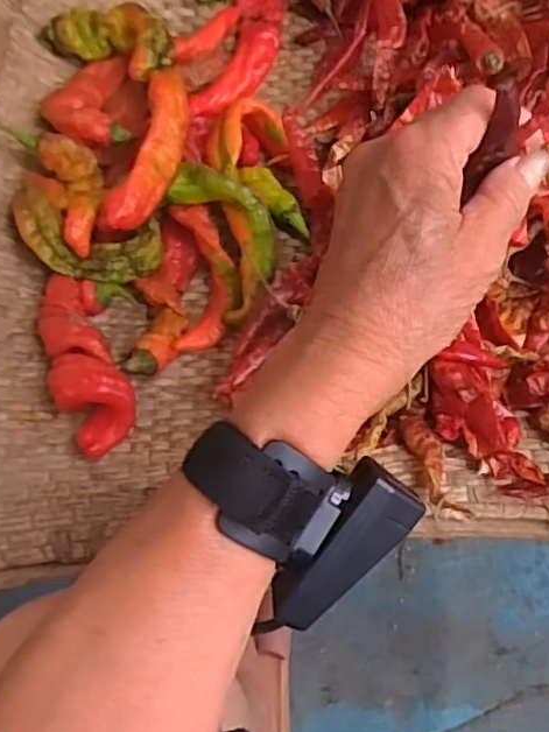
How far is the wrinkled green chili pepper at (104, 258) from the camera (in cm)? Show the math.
Edge pixels: (10, 205), (159, 265)
Physical span ≈ 9.0 cm
Apparent span = sqrt((159 - 10)^2 + (265 - 205)^2) = 161 px
Focal length ≈ 670 px
Depth = focal length * physical span / apparent span = 670 * 9.0 / 161 = 37.5 cm
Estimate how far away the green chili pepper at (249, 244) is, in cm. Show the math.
Edge pixels: (181, 163), (251, 302)
Physical span ≈ 9.3 cm
Apparent span = sqrt((251 - 181)^2 + (302 - 163)^2) = 156 px
Depth = focal length * physical span / apparent span = 670 * 9.3 / 156 = 39.9 cm
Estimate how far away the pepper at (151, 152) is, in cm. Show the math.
Edge pixels: (176, 68), (115, 231)
Physical span ≈ 10.0 cm
Apparent span = sqrt((176 - 115)^2 + (231 - 68)^2) = 174 px
Depth = focal length * physical span / apparent span = 670 * 10.0 / 174 = 38.5 cm
